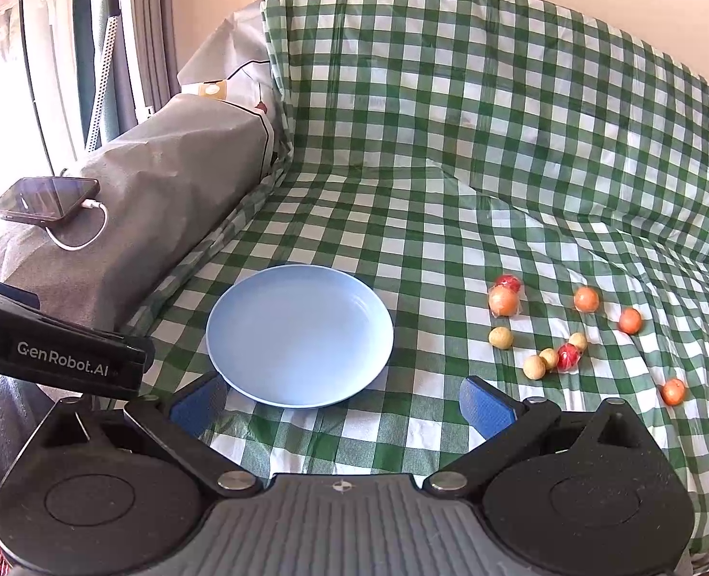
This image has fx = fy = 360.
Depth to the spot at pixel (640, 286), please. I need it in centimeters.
Roughly 45.9 centimeters.

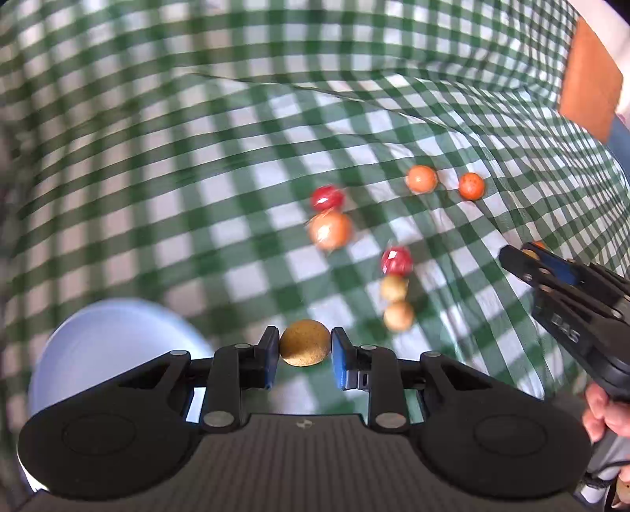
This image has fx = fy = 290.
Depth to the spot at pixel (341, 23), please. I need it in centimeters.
Roughly 35.8 centimeters.

